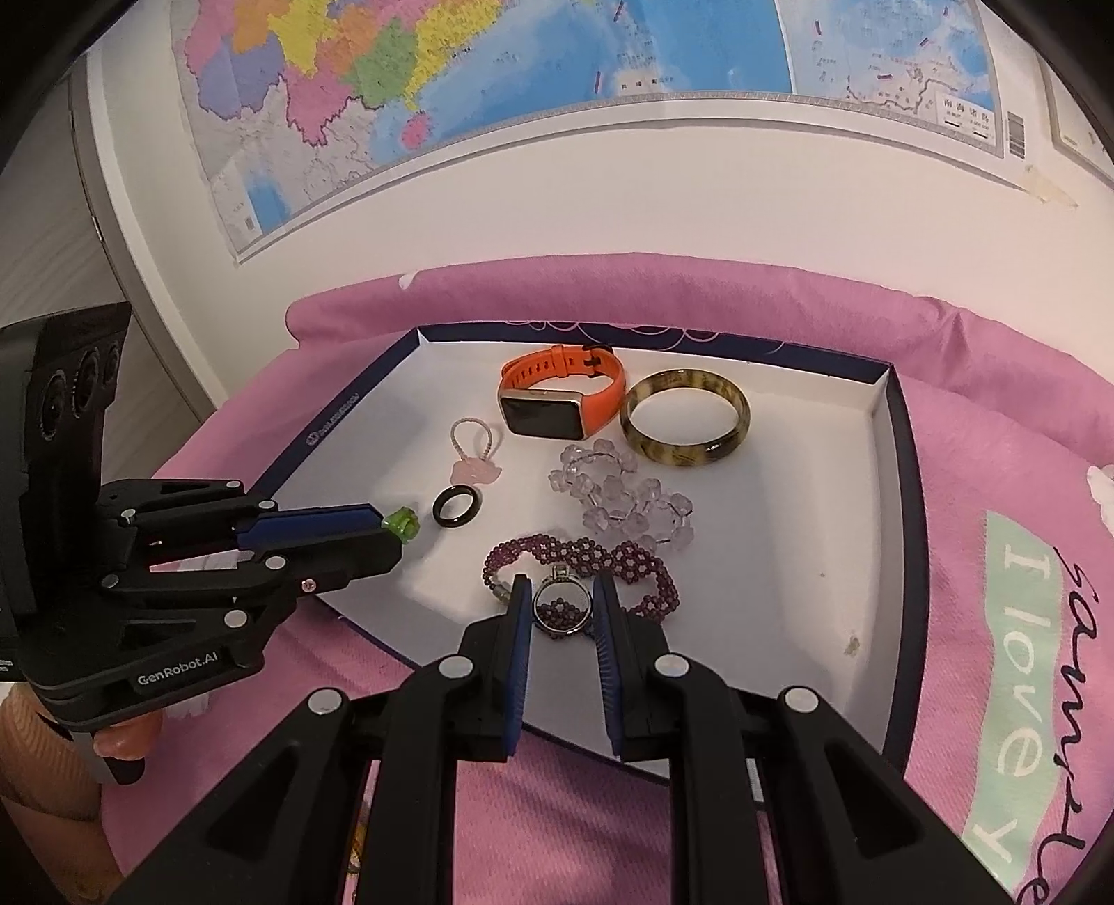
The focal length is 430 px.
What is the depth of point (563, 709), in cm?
12.2
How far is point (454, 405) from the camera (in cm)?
24.7
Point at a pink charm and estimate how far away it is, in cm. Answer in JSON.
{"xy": [470, 469], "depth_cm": 19.9}
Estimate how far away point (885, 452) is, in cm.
14.5
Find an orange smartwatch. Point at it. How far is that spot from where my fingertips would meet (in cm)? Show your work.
Where the fingertips would meet: pixel (563, 599), depth ≈ 12.9 cm
Orange smartwatch: pixel (531, 413), depth ≈ 20.0 cm
Ahead = object depth - fingertip depth = 20.0 - 12.9 = 7.1 cm
Right of the fingertips ≈ -1.4 cm
Down from the fingertips ≈ -6.9 cm
Total distance = √(ahead² + right² + down²) = √(7.1² + (-1.4)² + (-6.9)²) = 10.0 cm
